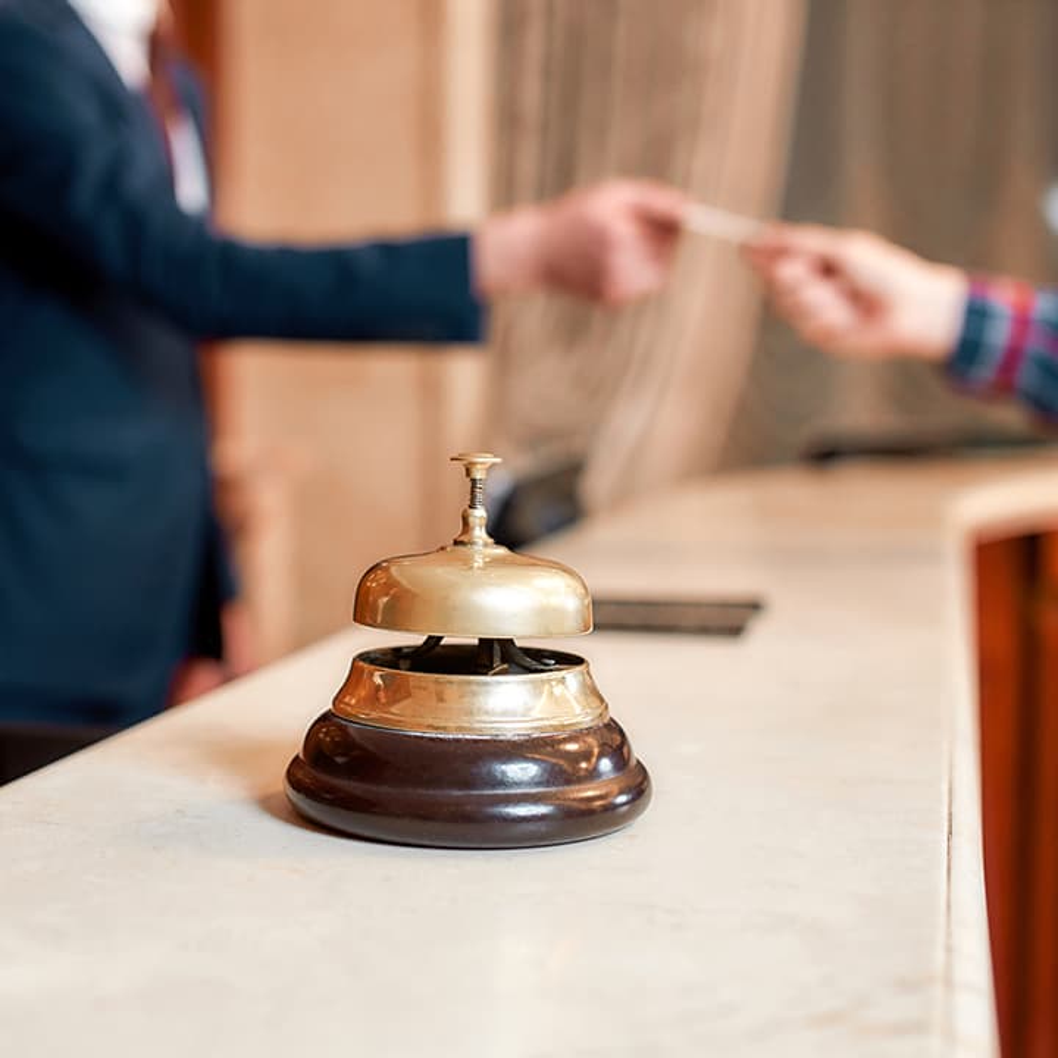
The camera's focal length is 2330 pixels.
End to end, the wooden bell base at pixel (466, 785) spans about 4 inches.
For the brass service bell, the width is 4 inches.
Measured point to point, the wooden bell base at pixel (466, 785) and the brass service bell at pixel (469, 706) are 1 inch apart.
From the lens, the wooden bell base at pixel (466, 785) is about 26 inches away.
